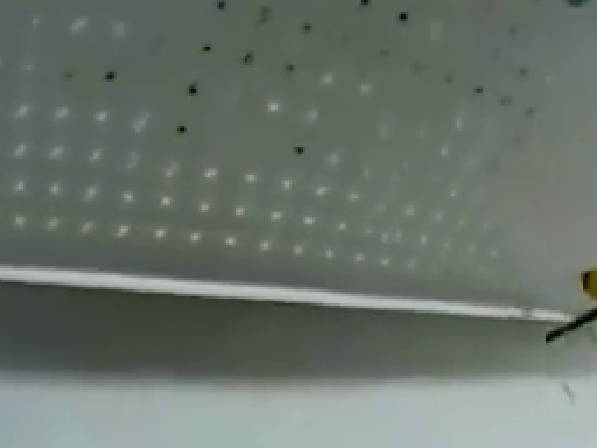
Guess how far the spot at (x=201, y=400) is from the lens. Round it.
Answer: Looking through the camera, the spot at (x=201, y=400) is about 30 cm away.
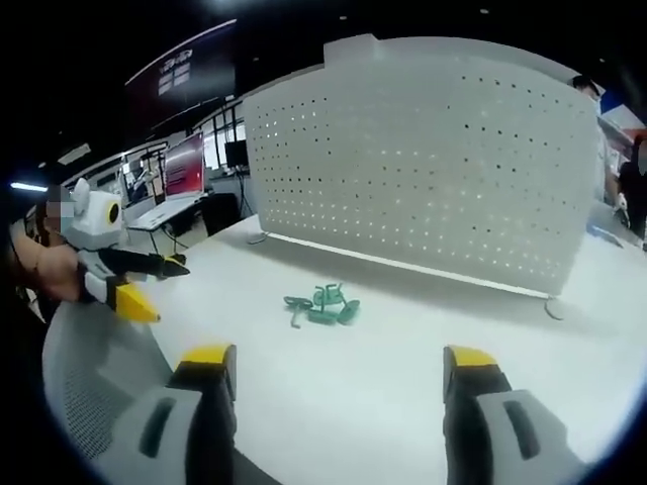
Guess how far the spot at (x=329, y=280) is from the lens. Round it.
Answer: Looking through the camera, the spot at (x=329, y=280) is about 37 cm away.
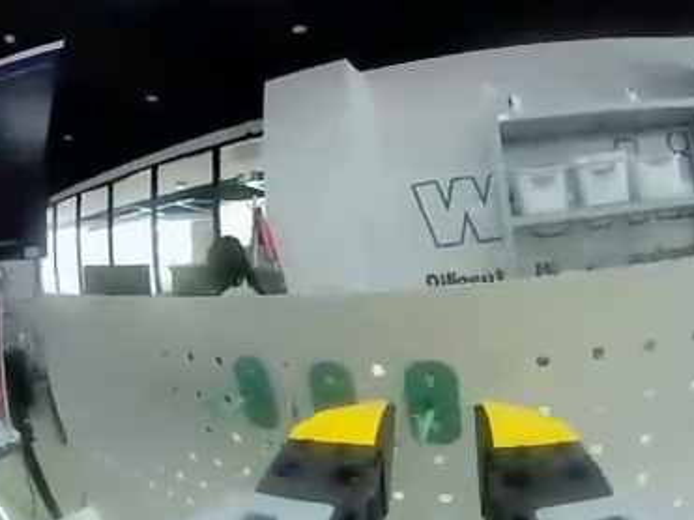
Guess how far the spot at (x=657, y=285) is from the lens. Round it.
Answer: Looking through the camera, the spot at (x=657, y=285) is about 14 cm away.
